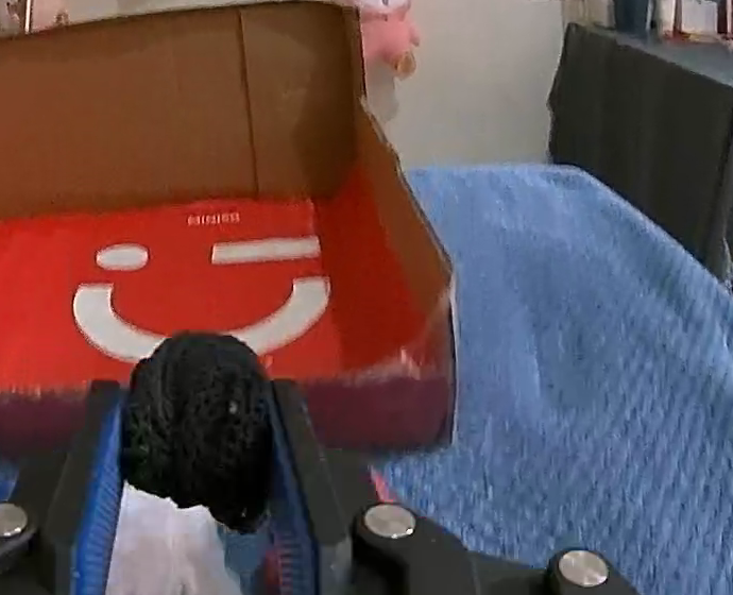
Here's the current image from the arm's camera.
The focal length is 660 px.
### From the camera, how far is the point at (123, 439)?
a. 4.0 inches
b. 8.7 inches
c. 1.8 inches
a. 4.0 inches

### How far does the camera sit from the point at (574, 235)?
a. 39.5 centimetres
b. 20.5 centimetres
a. 39.5 centimetres

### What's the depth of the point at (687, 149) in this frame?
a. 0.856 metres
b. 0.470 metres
a. 0.856 metres

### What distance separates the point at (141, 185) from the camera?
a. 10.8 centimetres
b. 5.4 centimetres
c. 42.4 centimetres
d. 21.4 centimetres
c. 42.4 centimetres

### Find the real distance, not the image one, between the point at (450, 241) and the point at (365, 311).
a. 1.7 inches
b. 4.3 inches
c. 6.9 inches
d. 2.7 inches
b. 4.3 inches

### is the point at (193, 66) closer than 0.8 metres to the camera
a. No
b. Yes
b. Yes

